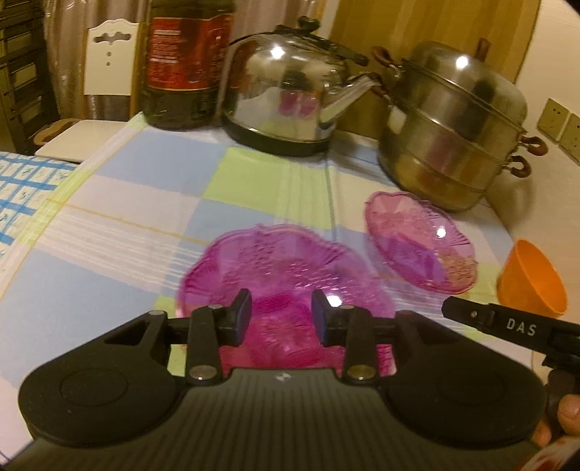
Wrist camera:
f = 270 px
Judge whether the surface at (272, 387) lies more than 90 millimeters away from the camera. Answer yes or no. no
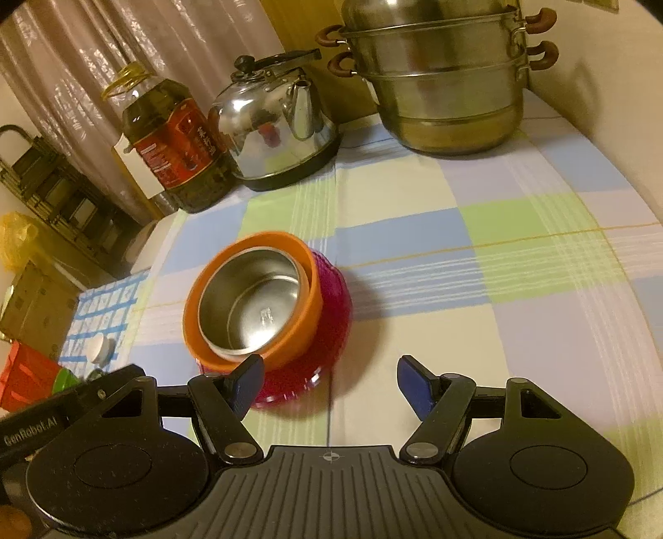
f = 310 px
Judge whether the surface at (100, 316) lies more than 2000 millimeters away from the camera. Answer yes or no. no
